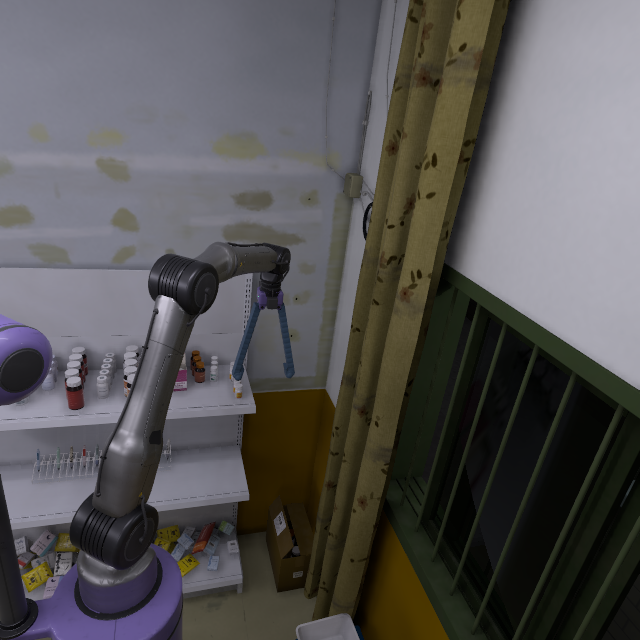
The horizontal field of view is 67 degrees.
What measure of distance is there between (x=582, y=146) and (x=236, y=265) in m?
0.79

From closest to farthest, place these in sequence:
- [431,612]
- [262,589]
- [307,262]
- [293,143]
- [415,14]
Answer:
[415,14] → [431,612] → [293,143] → [307,262] → [262,589]

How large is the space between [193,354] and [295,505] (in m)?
1.15

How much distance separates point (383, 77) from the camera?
5.826 feet

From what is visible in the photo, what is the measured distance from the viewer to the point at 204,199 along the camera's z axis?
190.9 centimetres

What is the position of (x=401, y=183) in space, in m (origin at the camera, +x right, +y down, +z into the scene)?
(0.240, -0.403, 1.413)

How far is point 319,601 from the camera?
87.88 inches

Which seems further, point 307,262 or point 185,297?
point 307,262

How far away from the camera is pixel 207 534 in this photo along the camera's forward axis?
247.3 cm

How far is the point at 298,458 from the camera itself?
2.64 metres

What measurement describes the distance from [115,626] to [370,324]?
1068 millimetres

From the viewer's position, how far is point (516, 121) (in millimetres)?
1103

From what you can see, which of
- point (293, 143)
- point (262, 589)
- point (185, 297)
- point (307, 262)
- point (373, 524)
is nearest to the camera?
point (185, 297)

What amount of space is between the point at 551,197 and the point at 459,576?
1.10 metres

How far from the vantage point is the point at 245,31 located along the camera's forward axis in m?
1.70

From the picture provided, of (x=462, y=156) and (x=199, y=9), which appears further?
(x=199, y=9)

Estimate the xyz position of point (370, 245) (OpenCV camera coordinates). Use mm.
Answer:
(173, -256, 1646)

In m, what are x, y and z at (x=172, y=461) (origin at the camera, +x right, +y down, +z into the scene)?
(-0.697, 0.669, 2.265)

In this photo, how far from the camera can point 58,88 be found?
162.1cm

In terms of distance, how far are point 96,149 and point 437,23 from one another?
1.22 meters

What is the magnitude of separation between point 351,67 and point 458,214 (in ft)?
2.94

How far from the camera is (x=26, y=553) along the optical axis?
2.29 metres

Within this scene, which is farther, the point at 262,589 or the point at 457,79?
the point at 262,589
